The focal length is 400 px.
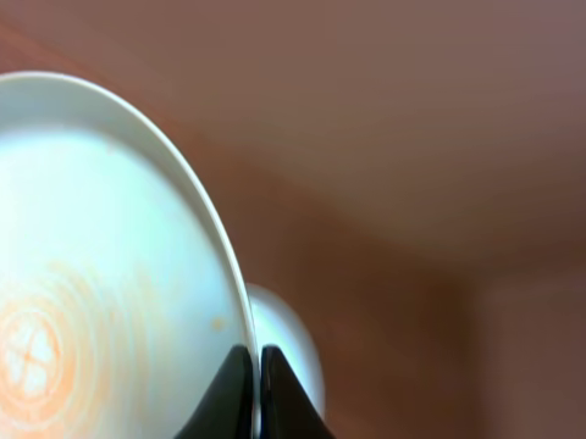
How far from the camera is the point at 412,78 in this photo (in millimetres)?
338

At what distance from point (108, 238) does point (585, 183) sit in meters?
0.498

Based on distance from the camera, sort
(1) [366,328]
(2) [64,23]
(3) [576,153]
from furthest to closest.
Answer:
(1) [366,328] > (3) [576,153] > (2) [64,23]

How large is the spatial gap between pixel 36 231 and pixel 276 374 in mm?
85

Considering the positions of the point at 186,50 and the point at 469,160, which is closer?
the point at 186,50

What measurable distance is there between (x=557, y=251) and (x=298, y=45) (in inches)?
19.41

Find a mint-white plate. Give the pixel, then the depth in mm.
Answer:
(39, 268), 110 mm

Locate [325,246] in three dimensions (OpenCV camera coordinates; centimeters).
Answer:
(4.2, 3.7, 53.7)

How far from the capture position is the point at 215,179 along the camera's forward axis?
431mm

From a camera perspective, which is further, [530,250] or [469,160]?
[530,250]

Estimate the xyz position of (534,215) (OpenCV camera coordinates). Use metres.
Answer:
(0.293, -0.005, 0.510)

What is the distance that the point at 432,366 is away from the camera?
2.104 ft

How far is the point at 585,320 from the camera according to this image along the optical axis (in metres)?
0.641

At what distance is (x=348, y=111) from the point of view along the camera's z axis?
0.372 m

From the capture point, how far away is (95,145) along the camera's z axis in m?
0.107

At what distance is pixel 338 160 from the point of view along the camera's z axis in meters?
0.436

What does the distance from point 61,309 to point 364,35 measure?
0.927 feet

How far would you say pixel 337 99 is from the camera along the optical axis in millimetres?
361
